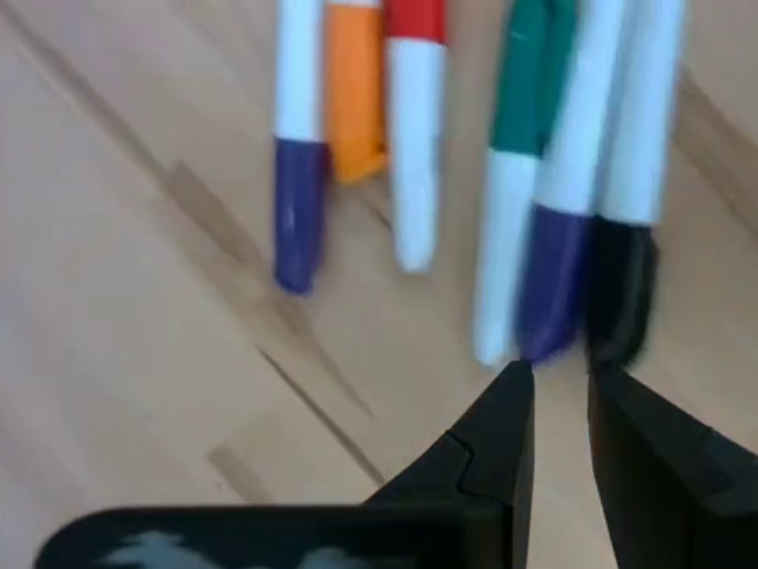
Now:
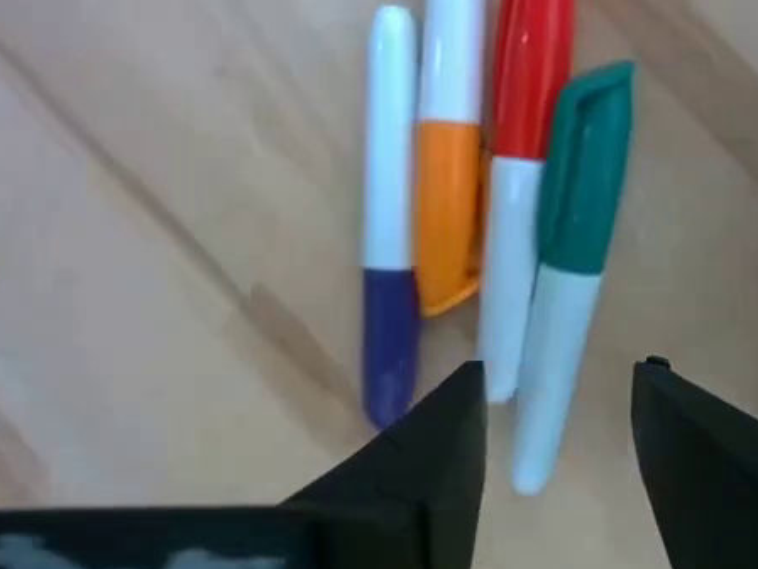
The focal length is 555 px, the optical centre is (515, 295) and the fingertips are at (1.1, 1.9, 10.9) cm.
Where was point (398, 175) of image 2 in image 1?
[308, 52]
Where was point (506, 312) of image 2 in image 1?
[416, 186]
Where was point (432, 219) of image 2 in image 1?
[343, 96]
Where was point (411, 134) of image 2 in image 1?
[322, 13]
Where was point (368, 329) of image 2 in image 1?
[277, 197]
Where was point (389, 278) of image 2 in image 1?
[300, 149]
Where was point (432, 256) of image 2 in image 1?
[344, 131]
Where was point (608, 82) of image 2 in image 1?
out of view
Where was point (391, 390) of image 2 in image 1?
[299, 256]
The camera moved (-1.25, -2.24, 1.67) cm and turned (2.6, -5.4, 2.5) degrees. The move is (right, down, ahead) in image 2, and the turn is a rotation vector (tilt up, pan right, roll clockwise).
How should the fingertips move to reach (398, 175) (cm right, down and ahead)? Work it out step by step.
In image 1: (308, 52)
Lens distortion: small
With the camera's turn undone = (308, 52) rotated by (-2.6, 5.4, -2.5) degrees = (360, 96)
Disparity in y = 96 - 175 = -79 px
Pixels from centre = 96 - 295 = -199 px
Depth = (focal length × move down - pixels from centre × move ahead) / disparity = (555 × (-2.24) - (-199) × 1.67) / (-79) = (-1243.2 - (-332.33)) / (-79) = -910.87 / (-79) = 11.5 cm
Right of the camera = (x - centre x) × depth / focal length = (398 - 515) × 11.5 / 555 = -2.4 cm
Down from the camera = (y - centre y) × depth / focal length = (175 - 295) × 11.5 / 555 = -2.5 cm
From the fingertips = (right, down, depth) - fingertips = (-2.4, -2.5, 11.5) - (1.1, 1.9, 10.9) = (-3.5, -4.4, 0.6) cm
Is that point where the fingertips would close? no
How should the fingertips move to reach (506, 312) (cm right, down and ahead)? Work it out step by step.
In image 1: (416, 186)
Lens distortion: small
With the camera's turn undone = (416, 186) rotated by (-2.6, 5.4, -2.5) degrees = (466, 216)
Disparity in y = 216 - 312 = -96 px
Pixels from centre = 216 - 295 = -79 px
Depth = (focal length × move down - pixels from centre × move ahead) / disparity = (555 × (-2.24) - (-79) × 1.67) / (-96) = (-1243.2 - (-131.93)) / (-96) = -1111.27 / (-96) = 11.6 cm
Right of the camera = (x - centre x) × depth / focal length = (506 - 515) × 11.6 / 555 = -0.2 cm
Down from the camera = (y - centre y) × depth / focal length = (312 - 295) × 11.6 / 555 = 0.4 cm
From the fingertips = (right, down, depth) - fingertips = (-0.2, 0.4, 11.6) - (1.1, 1.9, 10.9) = (-1.3, -1.5, 0.7) cm
Is that point where the fingertips would close? maybe
